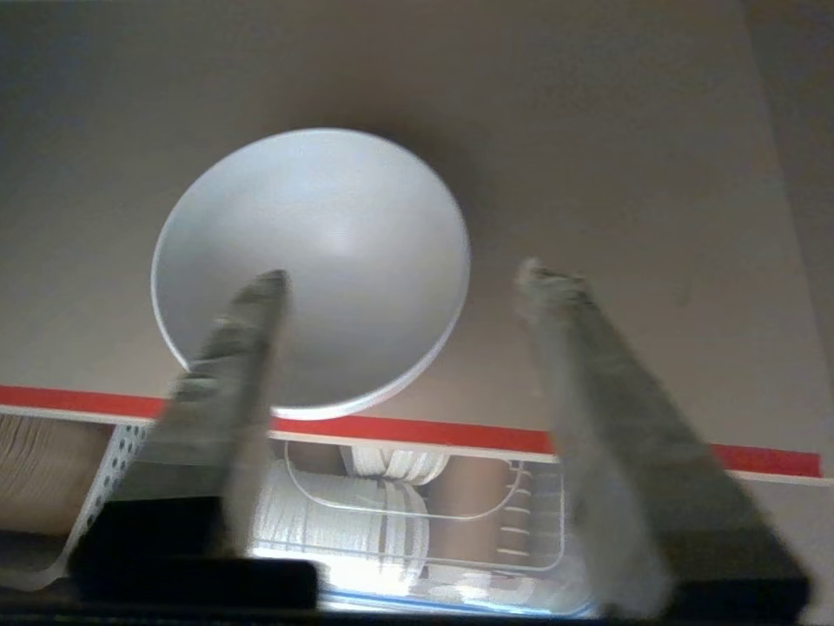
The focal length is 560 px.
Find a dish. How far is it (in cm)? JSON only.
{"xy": [315, 252], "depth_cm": 26.0}
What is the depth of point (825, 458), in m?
0.215
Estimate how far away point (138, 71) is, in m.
0.341
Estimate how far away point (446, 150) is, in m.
0.305
